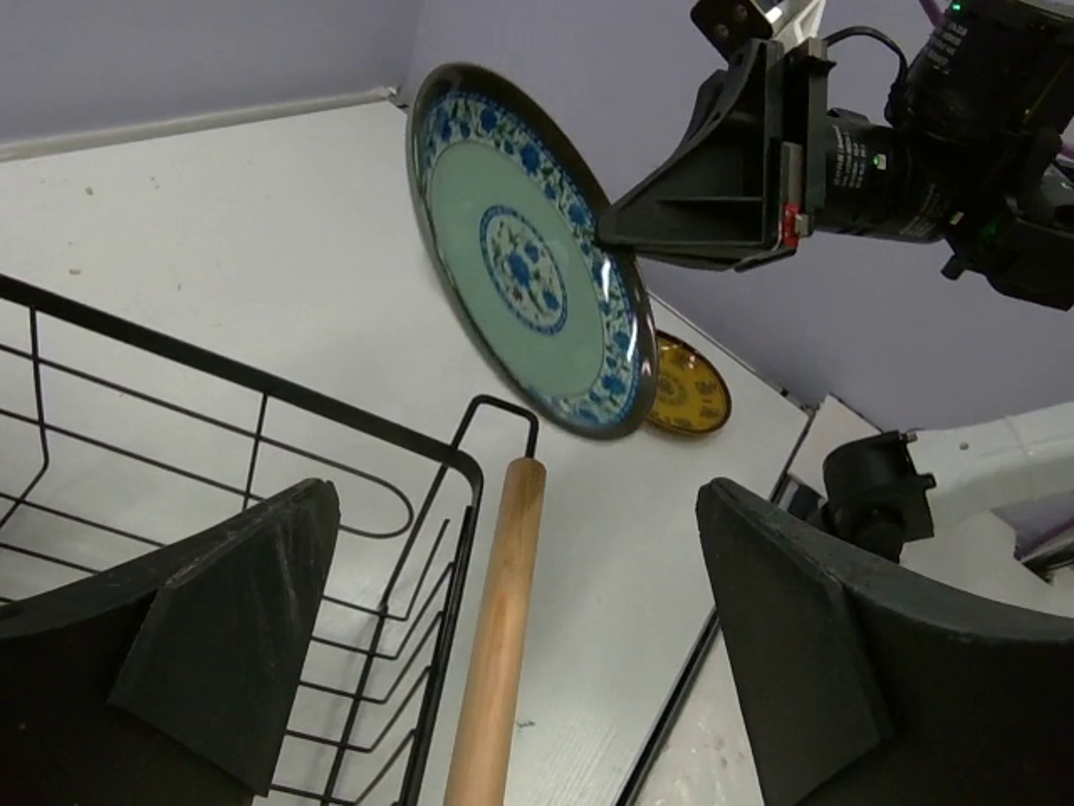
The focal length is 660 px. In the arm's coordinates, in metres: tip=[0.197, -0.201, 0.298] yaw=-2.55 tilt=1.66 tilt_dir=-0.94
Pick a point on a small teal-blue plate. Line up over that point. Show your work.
Small teal-blue plate: pixel (509, 202)
Going straight down, the gripper lands at: (326, 802)
Gap right in the image ≈ -0.002 m
Gap up in the image ≈ 0.153 m
Image right, in the arm's axes = (cos(yaw), sin(yaw)) = (cos(-2.55), sin(-2.55)) = (-0.830, -0.558)
Image up, in the arm's axes = (-sin(yaw), cos(yaw)) = (0.558, -0.830)
Move = gap right × image right + gap up × image up = -0.002 × (-0.830, -0.558) + 0.153 × (0.558, -0.830) = (0.087, -0.126) m
New position = tip + move = (0.197, -0.201) + (0.087, -0.126) = (0.284, -0.327) m
Length of the move = √(0.087² + (-0.126)²) = 0.153 m
Lined up to begin with (within 0.02 m)? 0.153 ≥ 0.02, so no
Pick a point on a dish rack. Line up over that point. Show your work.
Dish rack: pixel (118, 469)
Going straight down, the gripper lands at: (326, 802)
Gap right in the image ≈ -0.170 m
Gap up in the image ≈ 0.170 m
Image right, in the arm's axes = (cos(yaw), sin(yaw)) = (cos(-2.55), sin(-2.55)) = (-0.830, -0.558)
Image up, in the arm's axes = (-sin(yaw), cos(yaw)) = (0.558, -0.830)
Move = gap right × image right + gap up × image up = -0.170 × (-0.830, -0.558) + 0.170 × (0.558, -0.830) = (0.236, -0.046) m
New position = tip + move = (0.197, -0.201) + (0.236, -0.046) = (0.433, -0.247) m
Length of the move = √(0.236² + (-0.046)²) = 0.240 m
Lined up to begin with (within 0.02 m)? 0.240 ≥ 0.02, so no
